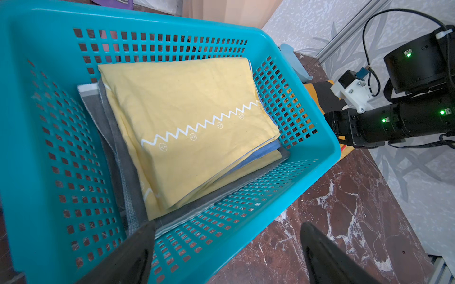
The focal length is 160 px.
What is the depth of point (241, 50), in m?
0.310
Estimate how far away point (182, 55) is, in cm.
24.8
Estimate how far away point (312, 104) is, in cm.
28.2
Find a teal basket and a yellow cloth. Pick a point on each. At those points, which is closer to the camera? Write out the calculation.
Teal basket: at (59, 37), depth ≈ 15.6 cm
Yellow cloth: at (192, 117), depth ≈ 23.2 cm
Depths: 15.6 < 23.2
Answer: teal basket
